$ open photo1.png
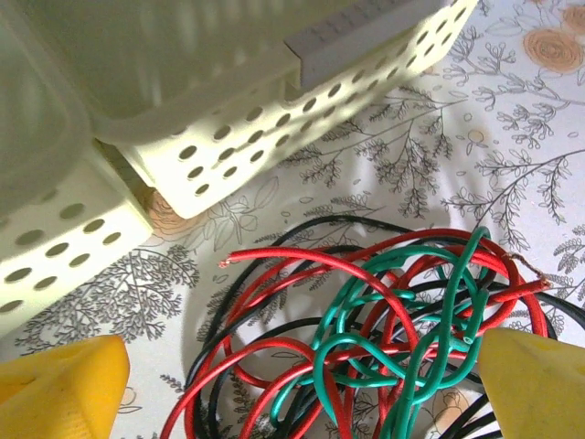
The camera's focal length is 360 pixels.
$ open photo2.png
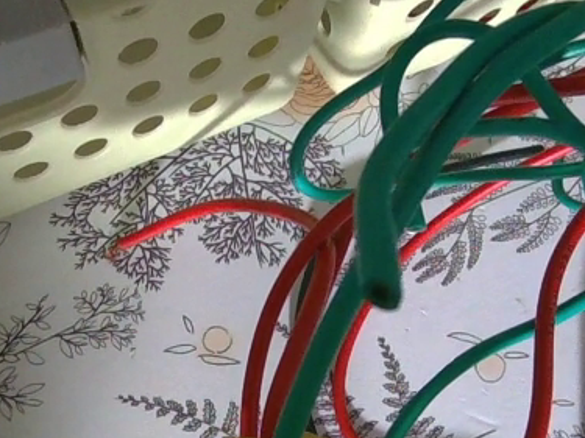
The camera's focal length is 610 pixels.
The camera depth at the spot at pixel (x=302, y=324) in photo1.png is 15.6 centimeters.
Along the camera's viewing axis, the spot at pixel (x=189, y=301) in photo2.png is 15.7 centimeters out.
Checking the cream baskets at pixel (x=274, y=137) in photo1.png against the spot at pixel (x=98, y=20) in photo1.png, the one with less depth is the cream baskets at pixel (x=274, y=137) in photo1.png.
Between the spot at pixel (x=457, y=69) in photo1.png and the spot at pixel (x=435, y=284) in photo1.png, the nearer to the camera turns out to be the spot at pixel (x=435, y=284) in photo1.png.
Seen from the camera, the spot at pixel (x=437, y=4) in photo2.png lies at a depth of 14.0 centimeters.
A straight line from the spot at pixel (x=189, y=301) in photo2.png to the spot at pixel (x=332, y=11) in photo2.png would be 8.2 centimeters long.
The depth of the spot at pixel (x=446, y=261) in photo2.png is 17.3 centimeters.
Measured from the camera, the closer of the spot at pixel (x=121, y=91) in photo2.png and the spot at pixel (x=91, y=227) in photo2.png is the spot at pixel (x=121, y=91) in photo2.png.
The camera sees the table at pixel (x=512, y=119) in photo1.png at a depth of 20.9 centimeters.
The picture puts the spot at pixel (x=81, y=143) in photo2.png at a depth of 13.8 centimeters.
